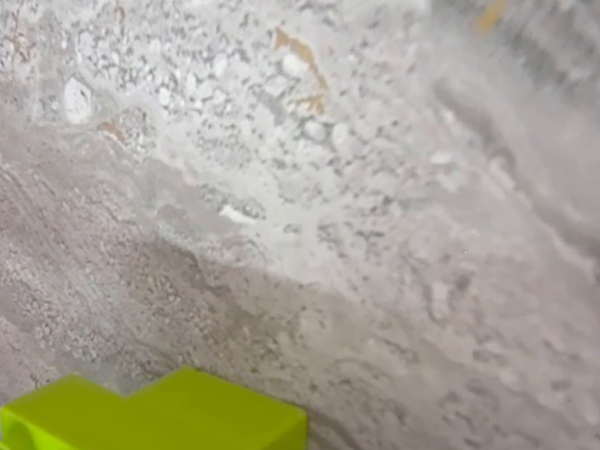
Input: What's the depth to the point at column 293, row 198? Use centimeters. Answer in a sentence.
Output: In this image, the depth of the point at column 293, row 198 is roughly 11.8 centimeters.
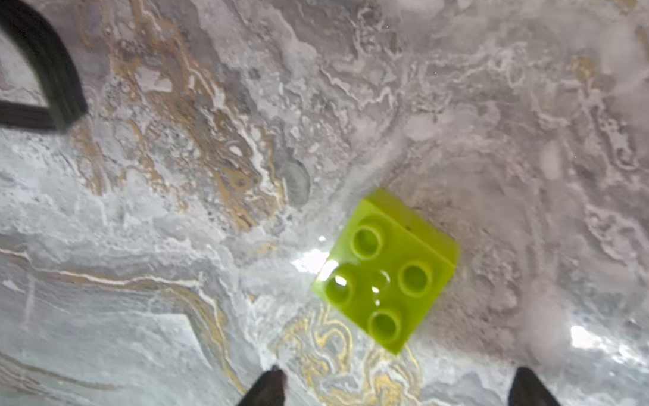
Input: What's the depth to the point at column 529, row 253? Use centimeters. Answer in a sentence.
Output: In this image, the depth of the point at column 529, row 253 is roughly 11.6 centimeters.
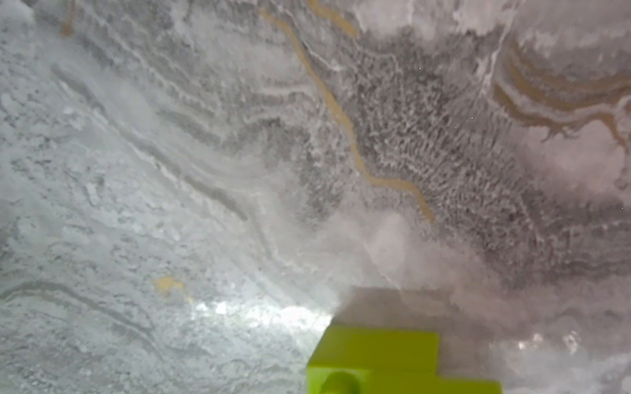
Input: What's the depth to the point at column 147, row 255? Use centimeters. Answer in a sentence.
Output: In this image, the depth of the point at column 147, row 255 is roughly 13.9 centimeters.
